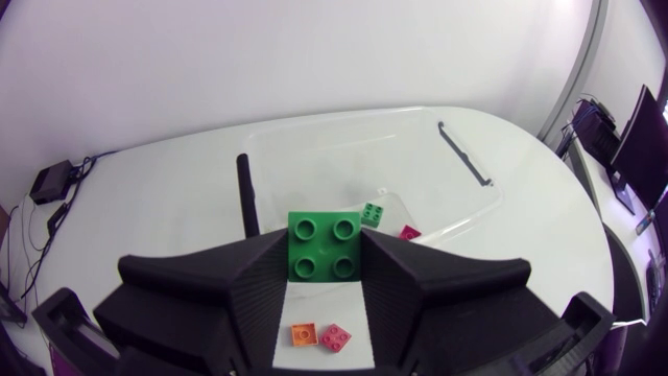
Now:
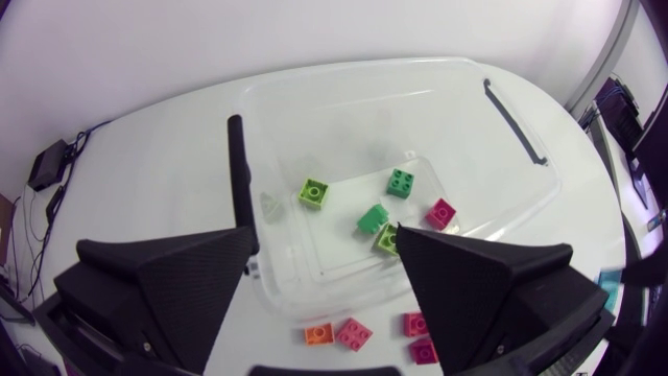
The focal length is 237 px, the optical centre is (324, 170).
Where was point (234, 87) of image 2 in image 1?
[232, 131]
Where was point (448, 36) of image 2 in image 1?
[420, 84]
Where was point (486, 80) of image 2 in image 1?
[440, 123]
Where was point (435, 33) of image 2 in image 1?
[409, 83]
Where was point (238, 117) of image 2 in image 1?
[245, 155]
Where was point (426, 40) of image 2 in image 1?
[400, 89]
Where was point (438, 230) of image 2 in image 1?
hidden
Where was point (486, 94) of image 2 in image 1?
[441, 134]
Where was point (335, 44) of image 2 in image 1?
[320, 96]
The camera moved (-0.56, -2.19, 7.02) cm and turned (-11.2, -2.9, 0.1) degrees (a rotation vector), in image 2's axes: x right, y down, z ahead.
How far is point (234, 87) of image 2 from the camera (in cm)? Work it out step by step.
Match in image 1: (232, 131)
Lens distortion: too large to triangulate
Estimated depth ≈ 45.7 cm
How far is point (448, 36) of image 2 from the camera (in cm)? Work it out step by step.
Match in image 1: (420, 84)
Lens distortion: too large to triangulate
Estimated depth ≈ 47.1 cm
